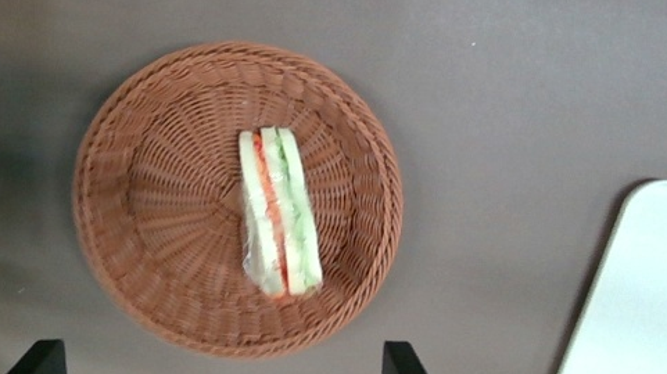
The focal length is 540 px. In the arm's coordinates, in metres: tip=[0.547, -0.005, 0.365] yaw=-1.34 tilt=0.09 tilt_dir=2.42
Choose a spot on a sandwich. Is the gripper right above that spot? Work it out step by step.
Sandwich: pixel (282, 262)
Where the gripper would land: (277, 162)
Error right in the image ≈ 0.005 m
Error up in the image ≈ -0.070 m
Image right, in the arm's axes = (cos(yaw), sin(yaw)) = (cos(-1.34), sin(-1.34)) = (0.229, -0.973)
Image up, in the arm's axes = (-sin(yaw), cos(yaw)) = (0.973, 0.229)
Move = error right * image right + error up * image up = 0.005 * (0.229, -0.973) + (-0.070) * (0.973, 0.229) = (-0.067, -0.021) m
Goal = tip + move = (0.547, -0.005) + (-0.067, -0.021) = (0.480, -0.026) m
Length of the move = sqrt((-0.067)^2 + (-0.021)^2) = 0.070 m
Lined up (within 0.02 m)? 0.070 >= 0.02, so no
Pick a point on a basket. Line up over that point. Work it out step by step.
Basket: pixel (158, 204)
Where the gripper would land: (277, 162)
Error right in the image ≈ -0.119 m
Error up in the image ≈ -0.052 m
Image right, in the arm's axes = (cos(yaw), sin(yaw)) = (cos(-1.34), sin(-1.34)) = (0.229, -0.973)
Image up, in the arm's axes = (-sin(yaw), cos(yaw)) = (0.973, 0.229)
Move = error right * image right + error up * image up = -0.119 * (0.229, -0.973) + (-0.052) * (0.973, 0.229) = (-0.078, 0.104) m
Goal = tip + move = (0.547, -0.005) + (-0.078, 0.104) = (0.469, 0.099) m
Length of the move = sqrt((-0.078)^2 + 0.104^2) = 0.130 m
Already lined up (within 0.02 m)? 0.130 >= 0.02, so no
